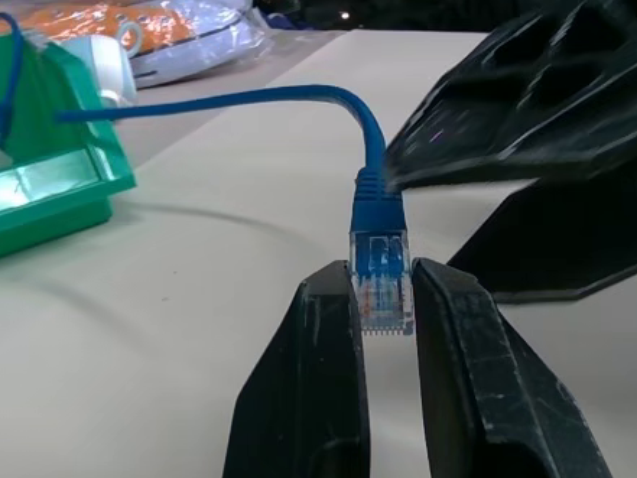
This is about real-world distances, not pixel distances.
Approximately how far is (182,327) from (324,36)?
487 mm

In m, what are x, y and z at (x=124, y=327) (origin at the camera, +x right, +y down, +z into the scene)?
(-0.075, 0.034, 0.223)

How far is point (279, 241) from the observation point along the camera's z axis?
0.263 metres

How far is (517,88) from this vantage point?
0.276 feet

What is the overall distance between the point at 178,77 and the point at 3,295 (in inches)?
11.50

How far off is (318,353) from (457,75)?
5.8 cm

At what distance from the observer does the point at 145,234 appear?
0.939ft

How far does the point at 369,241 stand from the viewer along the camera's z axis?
0.357 feet

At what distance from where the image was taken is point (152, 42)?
47.5cm

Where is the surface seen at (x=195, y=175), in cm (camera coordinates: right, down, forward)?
(-7.2, -3.8, 33.9)

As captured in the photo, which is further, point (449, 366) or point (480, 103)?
point (480, 103)

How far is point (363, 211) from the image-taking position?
113 millimetres

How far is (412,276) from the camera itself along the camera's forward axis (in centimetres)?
9.8

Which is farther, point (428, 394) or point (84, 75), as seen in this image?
point (84, 75)

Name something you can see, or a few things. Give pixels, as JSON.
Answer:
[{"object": "blue cable", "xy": [382, 263]}]

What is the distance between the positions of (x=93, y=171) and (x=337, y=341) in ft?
0.776

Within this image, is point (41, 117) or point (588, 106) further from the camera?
point (41, 117)

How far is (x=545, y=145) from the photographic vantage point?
0.076 metres
